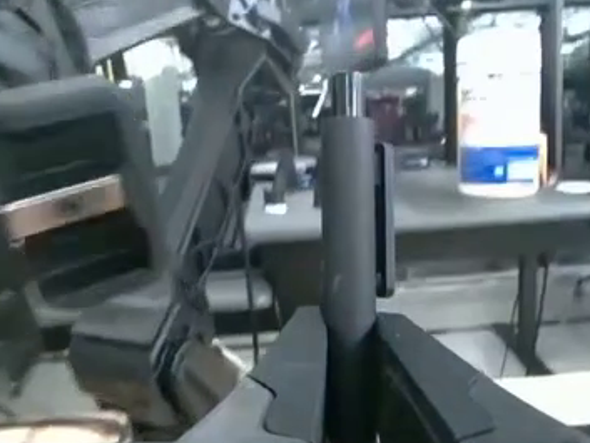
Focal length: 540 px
Q1. Of the two, the surface at (213,361) and the thin black pen at (345,184), which one is farther back? Tell me briefly.
A1. The surface at (213,361), I'd say.

Q2. Of the two, the surface at (323,368) and the surface at (203,261), which one is farther back? Tell me briefly.
A2. The surface at (203,261), I'd say.

Q3. Of the two, the surface at (114,365) and the surface at (284,355), which one is farther back? Tell me briefly.
A3. The surface at (114,365), I'd say.

Q4. The surface at (274,397) is how far from the camera? Tell me briefly.
A4. Approximately 6.8 cm.

Q5. What distance separates the thin black pen at (345,184) from the surface at (391,380)? Tell me briefly.
A5. Around 3.5 cm, point to point.

